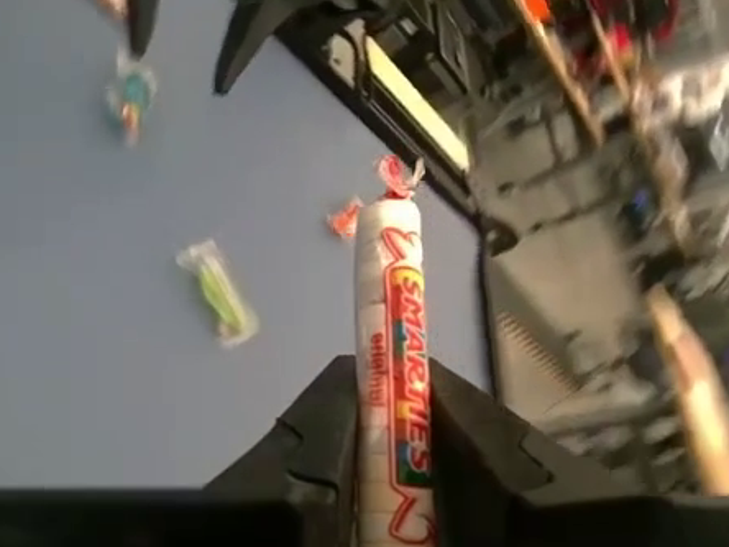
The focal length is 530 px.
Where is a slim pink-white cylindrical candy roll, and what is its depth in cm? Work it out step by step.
Position in the image: (396, 511)
Edge pixels: (358, 387), (428, 386)
Size in the image = sqrt((428 - 358)^2 + (387 - 386)^2) = 70 px
True size: about 1.1 cm
Distance from the camera = focal length * true size / size in the image = 530 * 1.1 / 70 = 8.3 cm
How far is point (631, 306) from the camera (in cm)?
357.0
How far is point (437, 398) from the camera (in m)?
0.084
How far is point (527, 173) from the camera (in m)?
3.749
